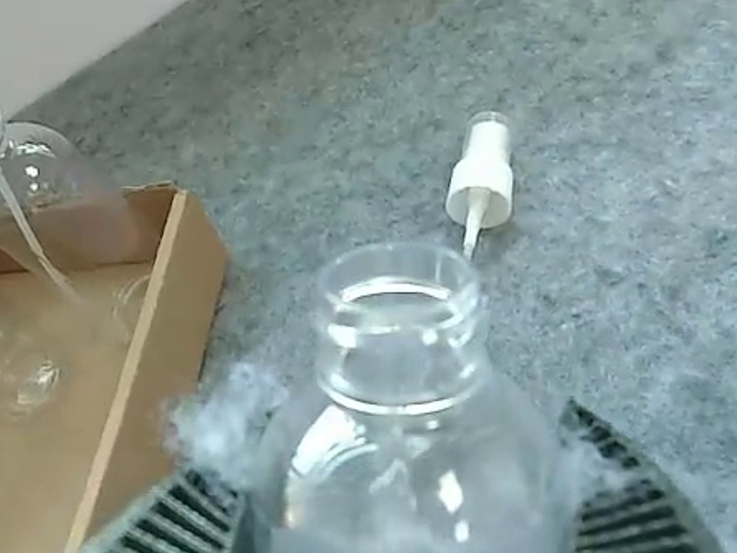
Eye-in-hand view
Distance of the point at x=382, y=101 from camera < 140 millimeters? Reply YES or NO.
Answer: NO
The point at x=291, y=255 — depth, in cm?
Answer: The depth is 29.6 centimeters.
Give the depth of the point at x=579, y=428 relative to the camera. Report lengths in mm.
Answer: The camera is 109 millimeters from the point at x=579, y=428.
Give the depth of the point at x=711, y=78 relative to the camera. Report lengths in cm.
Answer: Around 28.3 centimeters.
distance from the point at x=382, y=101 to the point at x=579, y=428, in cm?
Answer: Approximately 24.2 centimeters.
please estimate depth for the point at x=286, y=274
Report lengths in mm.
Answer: Maybe 291 millimeters.
